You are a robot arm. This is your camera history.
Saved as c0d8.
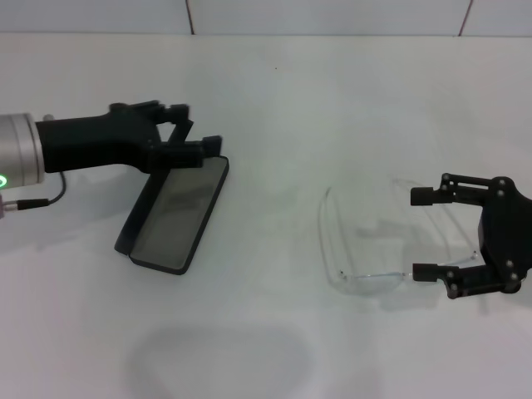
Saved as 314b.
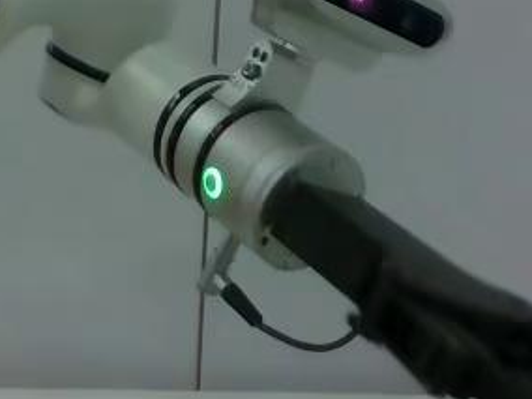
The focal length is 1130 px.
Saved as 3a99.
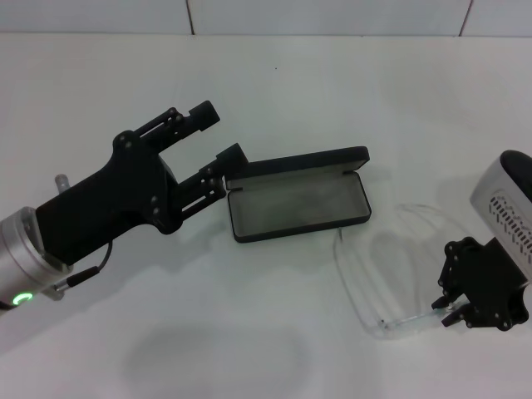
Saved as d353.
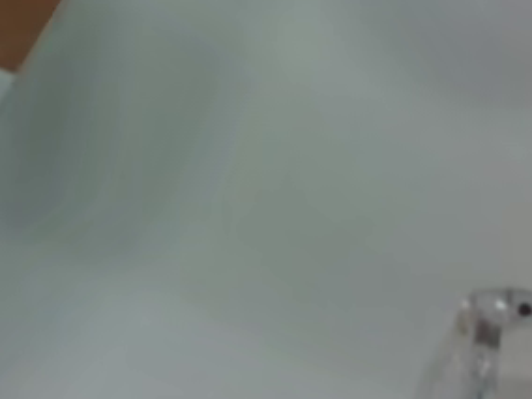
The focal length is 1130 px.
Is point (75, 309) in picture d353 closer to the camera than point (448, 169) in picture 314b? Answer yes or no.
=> Yes
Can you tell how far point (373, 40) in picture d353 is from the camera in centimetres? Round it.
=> Approximately 27 cm
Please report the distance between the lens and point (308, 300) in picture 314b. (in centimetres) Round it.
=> Approximately 85 cm
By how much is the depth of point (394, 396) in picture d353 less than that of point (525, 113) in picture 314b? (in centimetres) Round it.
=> 59 cm
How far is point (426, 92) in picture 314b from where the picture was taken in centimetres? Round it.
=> Approximately 83 cm
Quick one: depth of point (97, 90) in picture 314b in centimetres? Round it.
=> Approximately 59 cm
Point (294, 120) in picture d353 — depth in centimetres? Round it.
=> Approximately 26 cm
